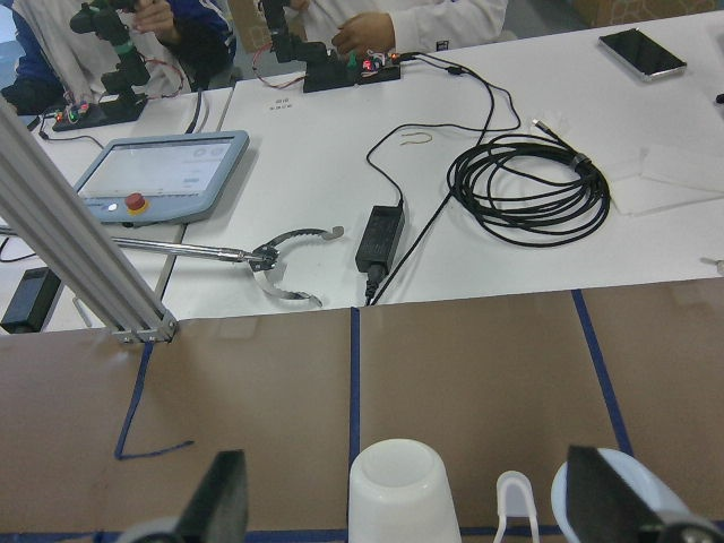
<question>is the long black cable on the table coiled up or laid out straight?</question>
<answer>Most of it is coiled up in a loose bundle.</answer>
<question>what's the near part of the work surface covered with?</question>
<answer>It's covered with brown, cardboard-like sheeting.</answer>
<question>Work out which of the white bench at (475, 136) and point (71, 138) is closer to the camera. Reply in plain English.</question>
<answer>The white bench at (475, 136) is nearer the lens.</answer>
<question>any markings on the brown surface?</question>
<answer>dark blue tape lines</answer>
